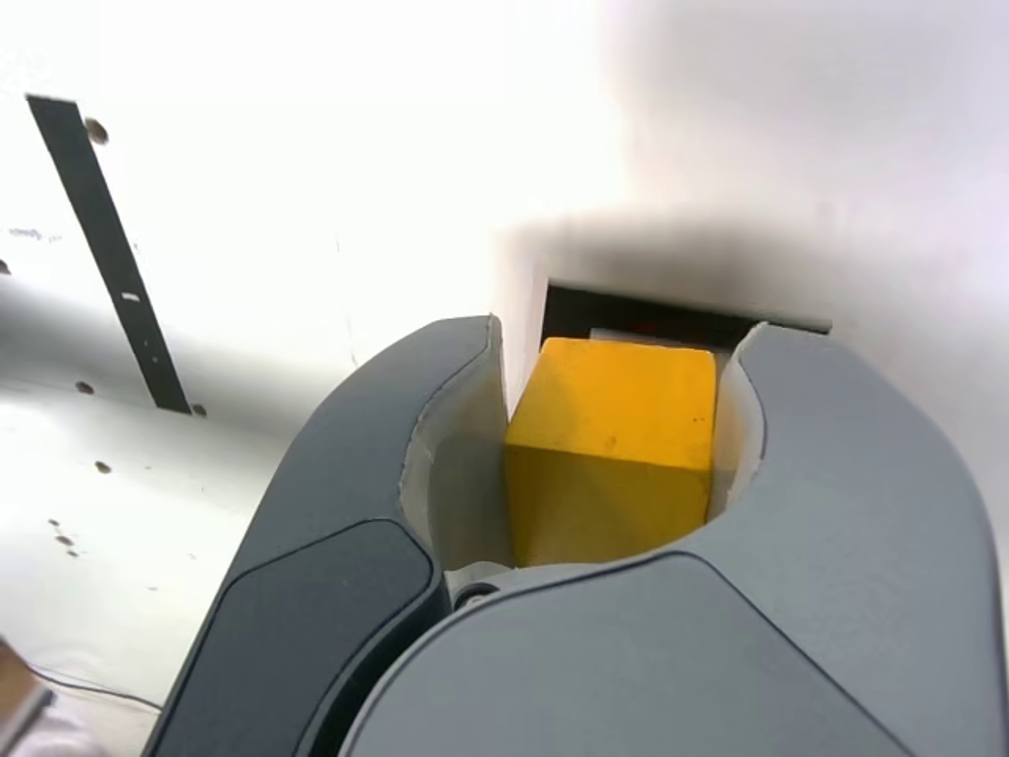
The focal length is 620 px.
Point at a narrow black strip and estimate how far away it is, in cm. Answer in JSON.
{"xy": [57, 117], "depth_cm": 21.7}
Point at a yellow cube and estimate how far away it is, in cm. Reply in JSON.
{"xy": [607, 445], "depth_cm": 11.5}
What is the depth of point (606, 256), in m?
0.208
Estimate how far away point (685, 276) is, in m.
0.207
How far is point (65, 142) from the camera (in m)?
0.223
